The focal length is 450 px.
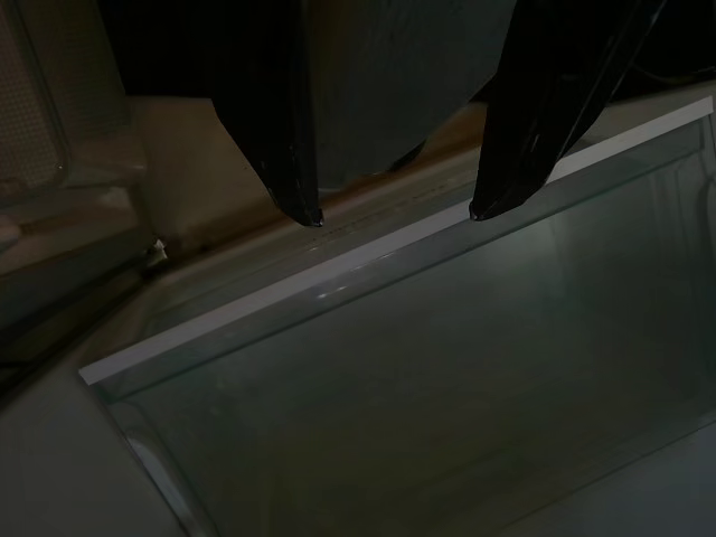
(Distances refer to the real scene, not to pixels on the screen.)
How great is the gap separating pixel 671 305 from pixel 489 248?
0.573ft

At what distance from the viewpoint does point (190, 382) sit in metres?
0.285

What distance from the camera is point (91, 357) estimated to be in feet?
0.911

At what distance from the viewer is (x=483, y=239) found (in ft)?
0.976

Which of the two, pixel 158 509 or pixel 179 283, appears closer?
pixel 158 509

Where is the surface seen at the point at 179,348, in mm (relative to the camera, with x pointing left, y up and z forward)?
(108, -44, 273)

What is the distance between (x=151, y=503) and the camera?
27.4 cm

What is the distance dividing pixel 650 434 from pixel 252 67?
0.440m

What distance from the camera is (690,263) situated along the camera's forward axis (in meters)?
0.343

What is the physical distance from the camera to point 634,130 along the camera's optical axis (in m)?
0.286

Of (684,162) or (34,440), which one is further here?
(684,162)

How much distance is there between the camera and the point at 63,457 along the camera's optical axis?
0.222 m

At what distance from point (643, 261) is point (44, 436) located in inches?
15.71

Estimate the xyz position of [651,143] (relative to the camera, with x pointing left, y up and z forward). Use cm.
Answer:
(-19.7, 8.8, 29.6)

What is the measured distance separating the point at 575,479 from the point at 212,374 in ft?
1.026

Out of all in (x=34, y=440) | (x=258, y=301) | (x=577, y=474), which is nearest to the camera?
(x=34, y=440)

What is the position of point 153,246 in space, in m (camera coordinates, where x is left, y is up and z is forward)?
(0.231, 0.033, 0.510)

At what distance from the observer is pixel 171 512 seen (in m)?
0.290

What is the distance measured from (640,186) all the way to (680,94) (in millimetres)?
77

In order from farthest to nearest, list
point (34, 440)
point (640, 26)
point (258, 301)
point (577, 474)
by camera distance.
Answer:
point (577, 474) → point (258, 301) → point (34, 440) → point (640, 26)

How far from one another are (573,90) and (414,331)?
257mm

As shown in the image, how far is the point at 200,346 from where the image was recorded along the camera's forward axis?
276 mm

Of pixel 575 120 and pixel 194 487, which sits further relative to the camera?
pixel 194 487
